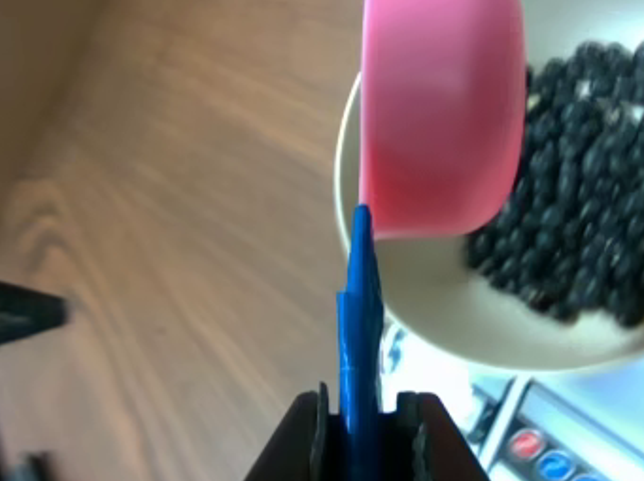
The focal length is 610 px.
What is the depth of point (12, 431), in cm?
61.2
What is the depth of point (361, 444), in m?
0.08
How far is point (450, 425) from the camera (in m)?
0.08
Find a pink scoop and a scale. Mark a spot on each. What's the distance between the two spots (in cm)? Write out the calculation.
Pink scoop: pixel (442, 36), depth ≈ 12.4 cm
Scale: pixel (607, 447), depth ≈ 22.6 cm
Gap across the image ≈ 14.5 cm
Depth gap = 22.6 − 12.4 = 10.2 cm
Total distance = √(gap across the image² + depth gap²) = √(14.5² + 10.2²) = 17.7 cm
